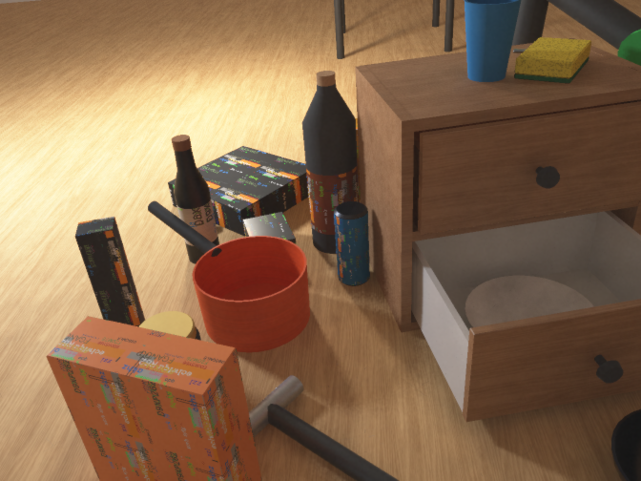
### Quick one: depth of the can at x=352, y=242? Answer in centimeters. No need to be exact.
92cm

### The box at x=251, y=186 is how far from the bottle at x=329, y=158? Answer in centimeters. No need to be exact.
27cm

### Please tell me the depth of the box at x=251, y=186 as seen from the camera. Answer in centimeters. No need to be exact.
117cm

### whats closer to the camera the bottle at x=329, y=158 or the spot at pixel x=388, y=47
The bottle at x=329, y=158

